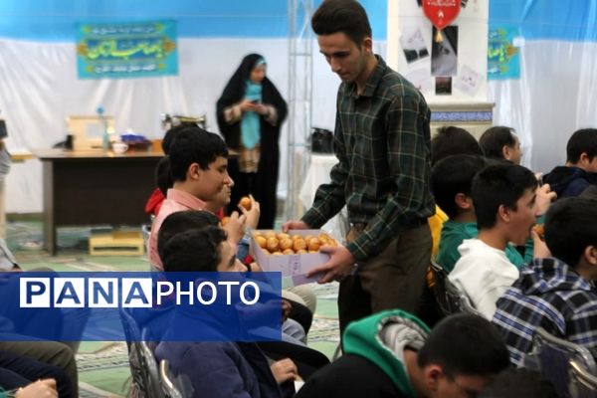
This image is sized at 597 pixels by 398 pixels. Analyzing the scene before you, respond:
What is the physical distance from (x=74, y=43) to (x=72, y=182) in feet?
7.95

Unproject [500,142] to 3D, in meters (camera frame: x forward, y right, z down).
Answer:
(5.33, 1.03, -0.28)

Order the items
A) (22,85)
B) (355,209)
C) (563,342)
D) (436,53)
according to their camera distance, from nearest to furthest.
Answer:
1. (563,342)
2. (355,209)
3. (436,53)
4. (22,85)

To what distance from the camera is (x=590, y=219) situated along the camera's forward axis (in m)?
3.04

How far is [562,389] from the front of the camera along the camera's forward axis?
2.61 meters

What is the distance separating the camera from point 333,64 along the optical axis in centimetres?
338

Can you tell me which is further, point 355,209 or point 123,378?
point 123,378

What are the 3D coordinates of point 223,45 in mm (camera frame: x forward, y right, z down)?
(11336, -810, -1657)

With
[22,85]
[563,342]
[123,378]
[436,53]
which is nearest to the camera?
[563,342]

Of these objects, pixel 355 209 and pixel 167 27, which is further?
pixel 167 27

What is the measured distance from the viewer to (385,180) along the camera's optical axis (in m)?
3.42

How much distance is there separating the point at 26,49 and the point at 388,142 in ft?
27.1

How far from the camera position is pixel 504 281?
3379mm

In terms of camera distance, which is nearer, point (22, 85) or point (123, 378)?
point (123, 378)

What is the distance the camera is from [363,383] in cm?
231

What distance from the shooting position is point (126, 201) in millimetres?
9227

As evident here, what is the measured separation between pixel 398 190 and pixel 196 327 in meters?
0.87

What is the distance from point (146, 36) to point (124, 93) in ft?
2.10

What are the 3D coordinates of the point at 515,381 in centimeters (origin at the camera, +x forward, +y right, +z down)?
(201, 41, 35)

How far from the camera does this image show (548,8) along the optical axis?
1234 cm

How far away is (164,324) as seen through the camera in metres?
2.95

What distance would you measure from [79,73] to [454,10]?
5.15 m

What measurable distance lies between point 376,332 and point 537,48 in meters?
10.5
